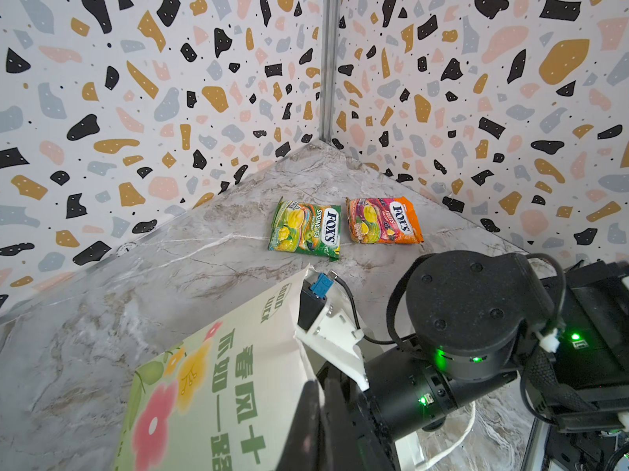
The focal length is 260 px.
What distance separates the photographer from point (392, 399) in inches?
7.37

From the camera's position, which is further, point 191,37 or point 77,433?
point 191,37

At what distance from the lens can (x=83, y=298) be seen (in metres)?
0.475

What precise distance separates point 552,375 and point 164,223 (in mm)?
676

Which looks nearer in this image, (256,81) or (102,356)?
(102,356)

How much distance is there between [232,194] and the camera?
66.0 cm

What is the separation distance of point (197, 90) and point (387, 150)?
0.494 m

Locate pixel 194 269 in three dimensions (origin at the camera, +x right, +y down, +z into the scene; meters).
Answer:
(-0.231, 0.062, 0.518)

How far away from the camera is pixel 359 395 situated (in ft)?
0.611

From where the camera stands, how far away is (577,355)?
0.157 m

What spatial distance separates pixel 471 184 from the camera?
0.647m

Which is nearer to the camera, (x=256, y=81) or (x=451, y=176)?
(x=256, y=81)

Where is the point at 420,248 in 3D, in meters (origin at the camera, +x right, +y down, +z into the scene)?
(0.231, 0.028, 0.562)

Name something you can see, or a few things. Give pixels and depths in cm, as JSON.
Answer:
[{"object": "flowered bag wall", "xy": [206, 387], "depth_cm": 19.1}]

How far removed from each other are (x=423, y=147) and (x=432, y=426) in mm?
631

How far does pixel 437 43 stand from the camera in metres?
0.565

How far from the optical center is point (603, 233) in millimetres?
512

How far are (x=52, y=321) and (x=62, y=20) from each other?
16.35 inches
